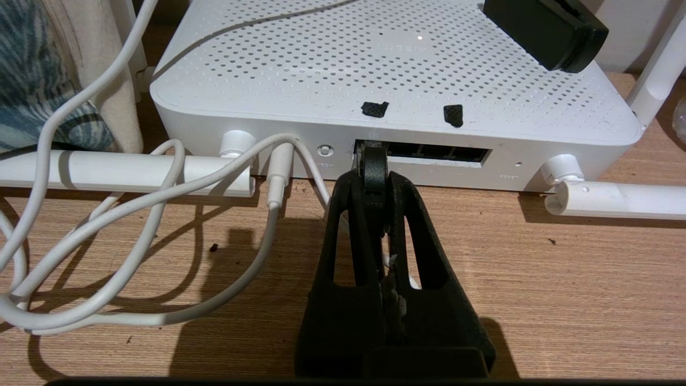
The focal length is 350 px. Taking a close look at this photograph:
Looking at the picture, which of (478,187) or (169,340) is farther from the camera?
(478,187)

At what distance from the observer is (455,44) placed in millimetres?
162

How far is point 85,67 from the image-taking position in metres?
0.124

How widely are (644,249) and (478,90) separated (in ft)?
0.322

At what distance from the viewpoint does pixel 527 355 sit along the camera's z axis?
122 millimetres

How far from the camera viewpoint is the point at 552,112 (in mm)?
143

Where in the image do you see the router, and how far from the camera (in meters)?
(397, 86), 0.142 meters

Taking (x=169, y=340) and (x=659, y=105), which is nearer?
(x=169, y=340)

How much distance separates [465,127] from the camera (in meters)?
0.134

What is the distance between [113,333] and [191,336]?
0.025m

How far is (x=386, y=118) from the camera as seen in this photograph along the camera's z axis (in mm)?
132

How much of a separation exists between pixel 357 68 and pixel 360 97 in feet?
0.059

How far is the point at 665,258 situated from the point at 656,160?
0.215 feet

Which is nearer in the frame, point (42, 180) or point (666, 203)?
point (42, 180)

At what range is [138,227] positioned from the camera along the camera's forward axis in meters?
0.136

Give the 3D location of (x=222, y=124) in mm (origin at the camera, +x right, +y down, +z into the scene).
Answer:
(-45, -28, 129)

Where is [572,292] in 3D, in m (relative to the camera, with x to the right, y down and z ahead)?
(0.089, 0.036, 0.136)

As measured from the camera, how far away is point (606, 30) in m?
0.143
